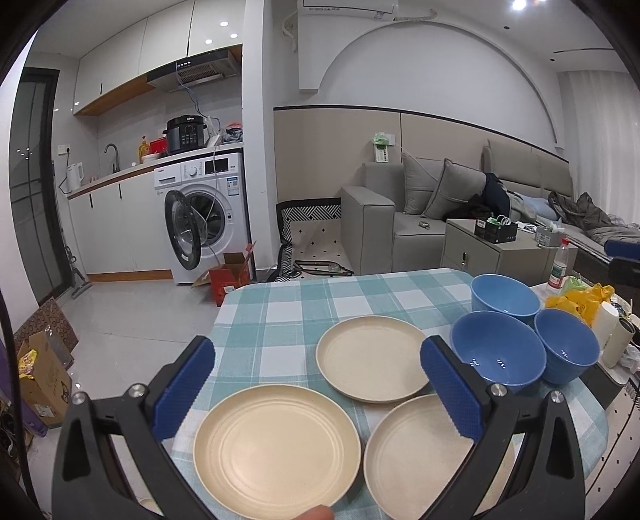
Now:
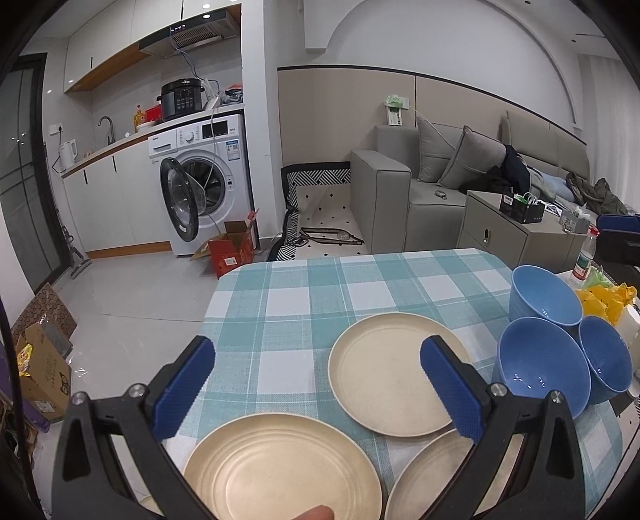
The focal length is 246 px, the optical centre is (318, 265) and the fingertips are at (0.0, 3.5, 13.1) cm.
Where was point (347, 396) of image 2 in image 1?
[332, 376]
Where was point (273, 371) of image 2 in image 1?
[272, 361]
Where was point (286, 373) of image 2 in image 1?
[282, 361]
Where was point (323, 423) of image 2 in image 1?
[313, 391]
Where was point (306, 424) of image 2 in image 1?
[298, 393]
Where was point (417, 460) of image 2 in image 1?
[391, 418]
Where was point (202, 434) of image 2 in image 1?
[213, 405]
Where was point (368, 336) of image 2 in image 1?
[349, 333]
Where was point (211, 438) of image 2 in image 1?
[221, 406]
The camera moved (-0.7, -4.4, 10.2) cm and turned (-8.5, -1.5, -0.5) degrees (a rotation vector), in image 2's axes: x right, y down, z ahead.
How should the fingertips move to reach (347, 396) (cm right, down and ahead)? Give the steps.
Same point in image 1: (332, 376)
Lens distortion: too large to triangulate
Depth ≈ 26.8 cm
Right of the camera ≈ 3.5 cm
Down from the camera ≈ 16.0 cm
Offset = (right, down, depth) − fingertips = (3.5, 16.0, 26.8) − (0.0, 3.5, 13.1) = (3.5, 12.5, 13.7) cm
Is that point where the fingertips would close? no
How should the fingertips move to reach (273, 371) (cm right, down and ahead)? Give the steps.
Same point in image 1: (272, 361)
Lens distortion: small
Without the rotation = (272, 361) rotated by (8.5, 1.5, 0.5) degrees = (280, 320)
Disparity in y = 320 − 371 = -51 px
Pixels from centre = 320 − 265 = 55 px
Depth = (focal length × move down − pixels from centre × move ahead) ÷ disparity = (246 × (-4.4) − 55 × 10.2) ÷ (-51) = (-1082.4 − 561) ÷ (-51) = -1643.4 ÷ (-51) = 32.2 cm
Right of the camera ≈ -6.3 cm
Down from the camera ≈ 15.0 cm
Offset = (right, down, depth) − fingertips = (-6.3, 15.0, 32.2) − (0.0, 3.5, 13.1) = (-6.3, 11.5, 19.1) cm
Is that point where the fingertips would close? no
